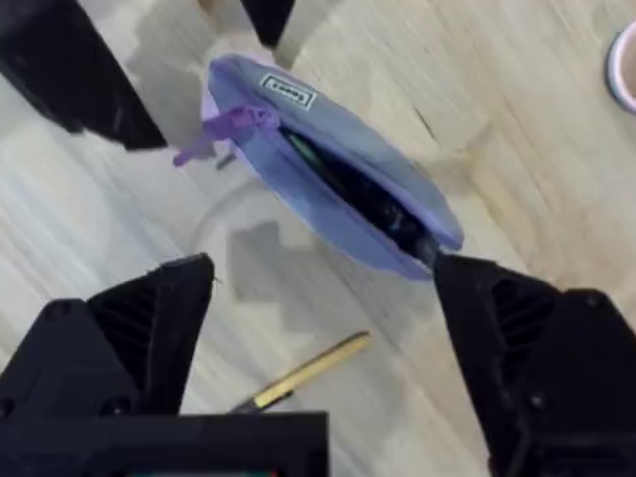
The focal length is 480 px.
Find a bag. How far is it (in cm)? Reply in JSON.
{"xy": [345, 179], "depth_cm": 31.2}
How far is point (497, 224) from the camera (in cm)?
41.8
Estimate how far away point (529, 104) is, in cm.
40.5
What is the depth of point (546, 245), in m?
0.423
